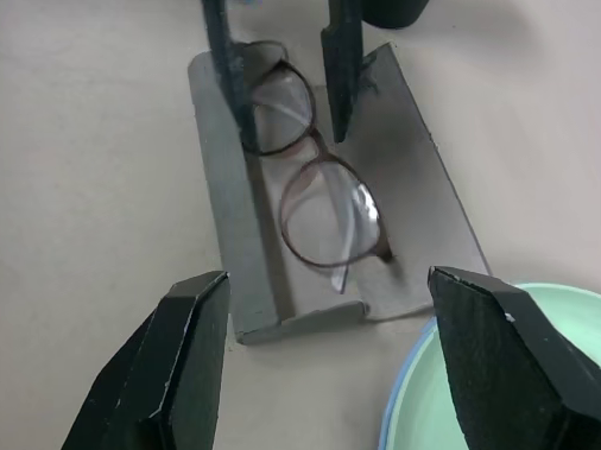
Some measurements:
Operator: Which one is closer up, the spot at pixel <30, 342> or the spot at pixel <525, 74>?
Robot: spot at pixel <30, 342>
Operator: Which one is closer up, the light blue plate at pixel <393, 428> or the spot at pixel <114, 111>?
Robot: light blue plate at pixel <393, 428>
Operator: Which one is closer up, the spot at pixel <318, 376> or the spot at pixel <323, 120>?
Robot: spot at pixel <318, 376>
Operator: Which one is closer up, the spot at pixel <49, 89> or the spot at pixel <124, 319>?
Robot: spot at pixel <124, 319>
